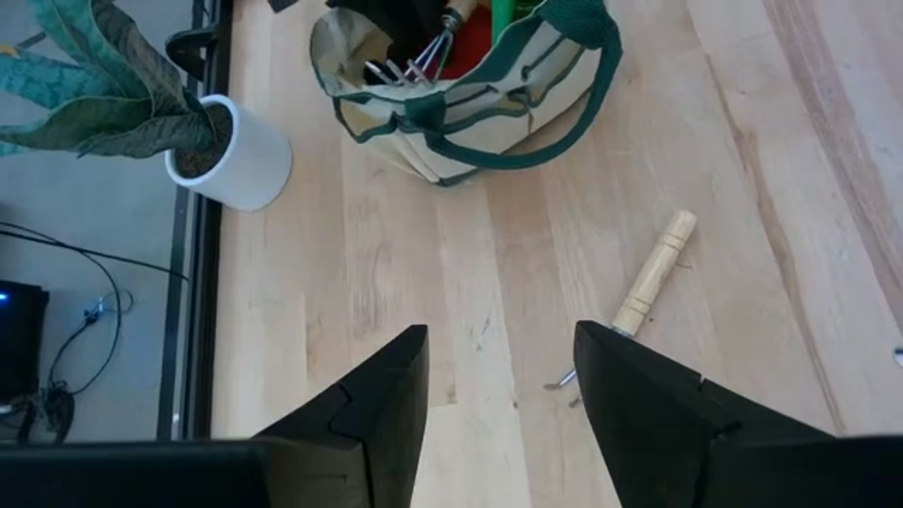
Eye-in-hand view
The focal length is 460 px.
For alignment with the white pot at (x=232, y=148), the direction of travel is left.
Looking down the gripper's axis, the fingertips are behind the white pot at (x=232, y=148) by 0.323 m.
